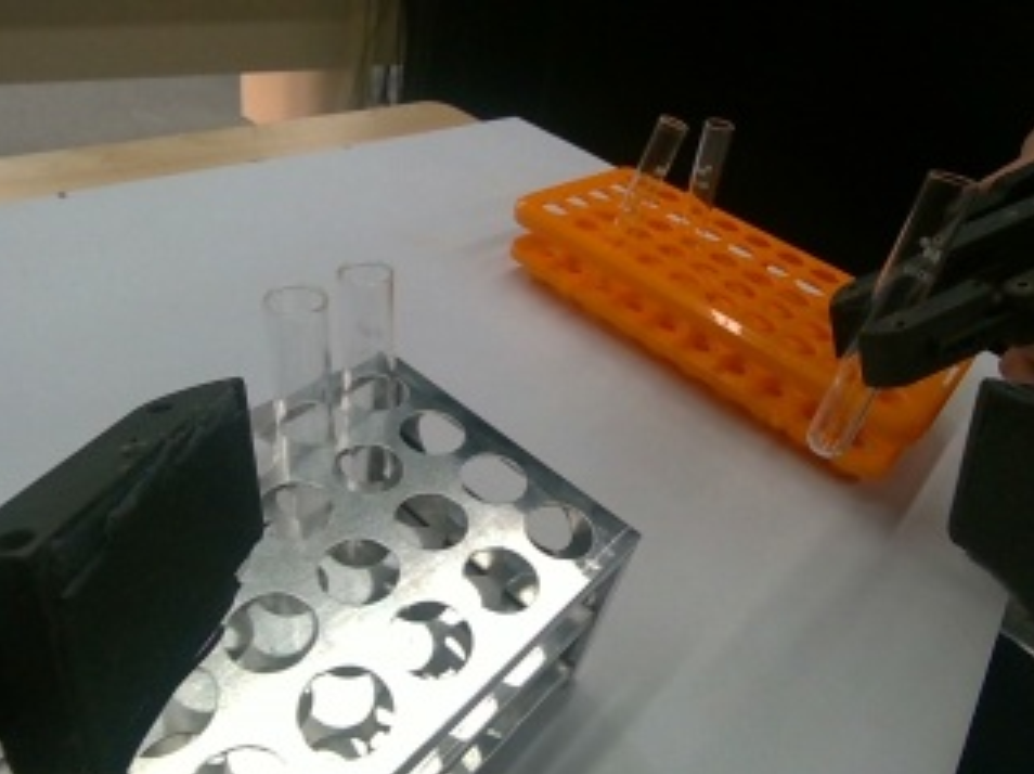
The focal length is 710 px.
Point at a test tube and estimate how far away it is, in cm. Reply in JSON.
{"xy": [294, 304], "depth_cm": 17.3}
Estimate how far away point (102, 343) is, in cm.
31.2
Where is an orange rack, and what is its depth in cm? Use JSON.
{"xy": [681, 274], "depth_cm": 37.5}
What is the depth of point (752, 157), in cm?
112.0
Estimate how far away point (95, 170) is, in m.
0.47
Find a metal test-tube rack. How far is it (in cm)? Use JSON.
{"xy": [430, 573], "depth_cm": 16.7}
